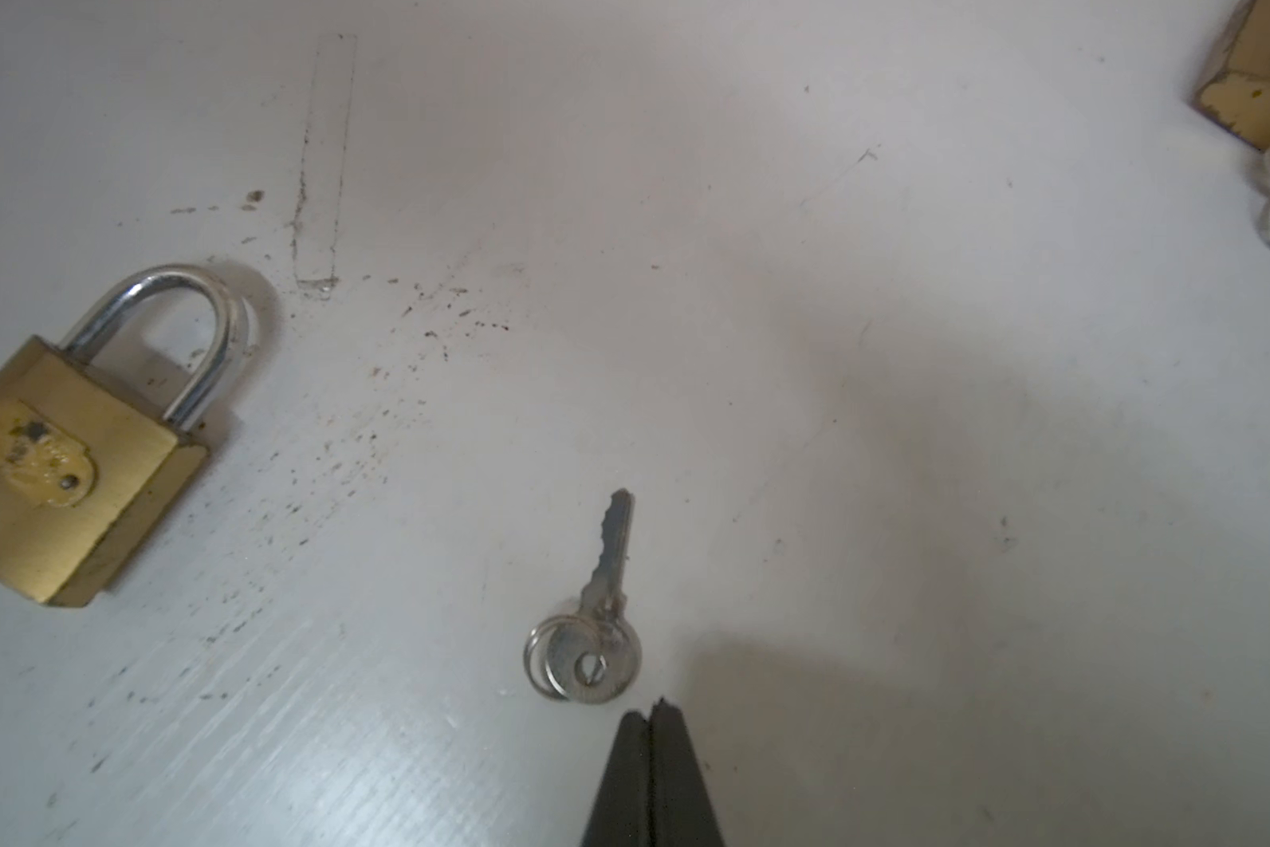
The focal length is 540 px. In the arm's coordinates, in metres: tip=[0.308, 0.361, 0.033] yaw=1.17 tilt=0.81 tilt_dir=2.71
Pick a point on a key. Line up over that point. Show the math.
Key: at (601, 632)
Going straight down, the gripper lands at: (640, 721)
Offset right in the image ≈ -0.009 m
Offset up in the image ≈ 0.017 m
Image right, in the arm's axes = (cos(yaw), sin(yaw)) = (cos(1.17), sin(1.17)) = (0.390, 0.921)
Image up, in the arm's axes = (-sin(yaw), cos(yaw)) = (-0.921, 0.390)
Move = offset right × image right + offset up × image up = -0.009 × (0.390, 0.921) + 0.017 × (-0.921, 0.390) = (-0.019, -0.002) m
Goal = tip + move = (0.308, 0.361) + (-0.019, -0.002) = (0.289, 0.359) m
Length of the move = √((-0.019)² + (-0.002)²) = 0.019 m
Lined up to begin with (within 0.02 m)? 0.019 < 0.02, so yes
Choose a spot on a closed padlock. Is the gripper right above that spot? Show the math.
Closed padlock: at (55, 466)
Going straight down, the gripper lands at: (640, 721)
Offset right in the image ≈ -0.126 m
Offset up in the image ≈ 0.049 m
Image right, in the arm's axes = (cos(yaw), sin(yaw)) = (cos(1.17), sin(1.17)) = (0.390, 0.921)
Image up, in the arm's axes = (-sin(yaw), cos(yaw)) = (-0.921, 0.390)
Move = offset right × image right + offset up × image up = -0.126 × (0.390, 0.921) + 0.049 × (-0.921, 0.390) = (-0.094, -0.097) m
Goal = tip + move = (0.308, 0.361) + (-0.094, -0.097) = (0.214, 0.264) m
Length of the move = √((-0.094)² + (-0.097)²) = 0.135 m
Lined up (within 0.02 m)? 0.135 ≥ 0.02, so no
